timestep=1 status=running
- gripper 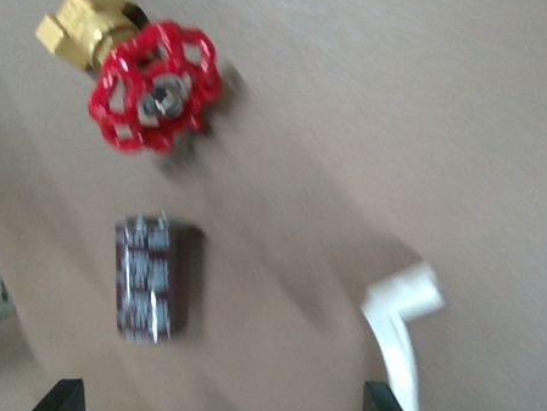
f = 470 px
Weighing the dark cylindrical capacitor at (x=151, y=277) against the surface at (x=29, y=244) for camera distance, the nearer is the dark cylindrical capacitor at (x=151, y=277).
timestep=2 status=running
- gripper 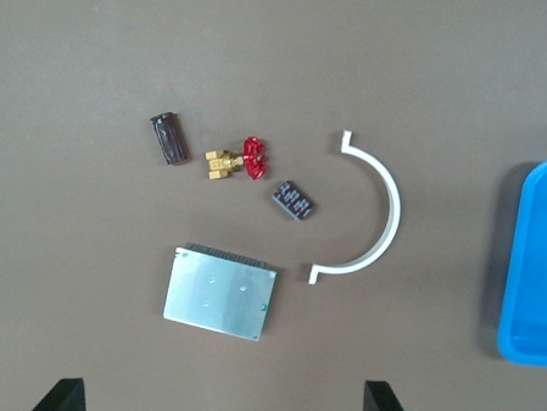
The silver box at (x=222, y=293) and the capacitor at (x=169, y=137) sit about 207 mm from each other.
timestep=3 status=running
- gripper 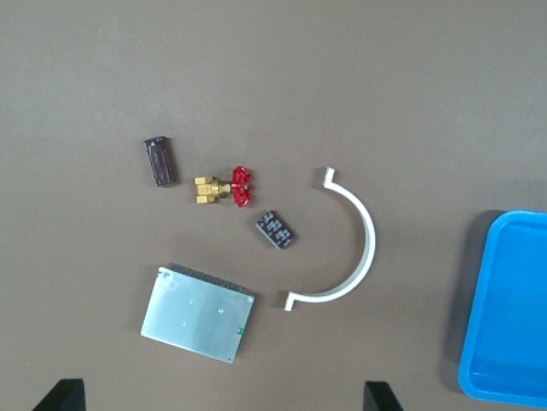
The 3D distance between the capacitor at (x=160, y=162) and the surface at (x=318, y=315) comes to 299 mm.
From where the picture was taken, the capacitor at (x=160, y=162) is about 607 mm away.
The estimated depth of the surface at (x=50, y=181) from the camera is 629 mm.
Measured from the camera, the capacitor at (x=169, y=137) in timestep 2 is 587 mm away.
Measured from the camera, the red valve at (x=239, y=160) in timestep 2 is 590 mm away.
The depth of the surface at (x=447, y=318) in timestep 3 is 662 mm.
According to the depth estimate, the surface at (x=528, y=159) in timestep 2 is 602 mm from the camera.
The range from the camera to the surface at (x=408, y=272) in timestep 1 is 183 mm.
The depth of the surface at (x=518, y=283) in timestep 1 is 175 mm.
